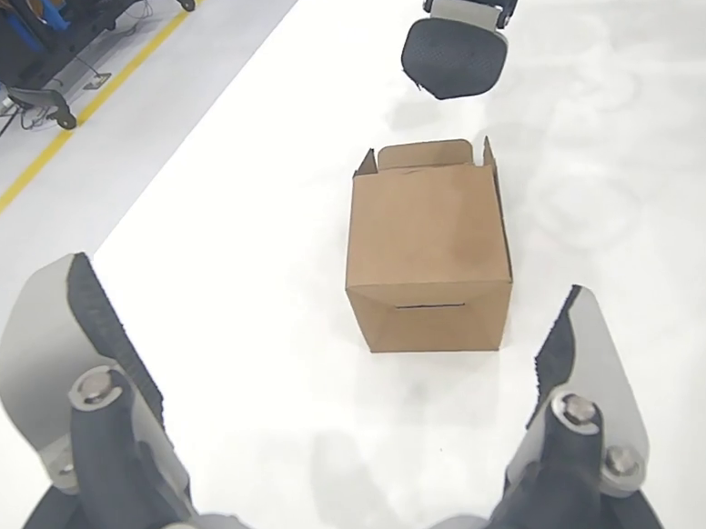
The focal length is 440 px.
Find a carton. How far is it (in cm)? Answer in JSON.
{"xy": [429, 255], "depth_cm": 22.4}
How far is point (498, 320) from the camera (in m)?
0.240
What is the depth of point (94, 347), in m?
0.081
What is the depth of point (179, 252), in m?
0.371
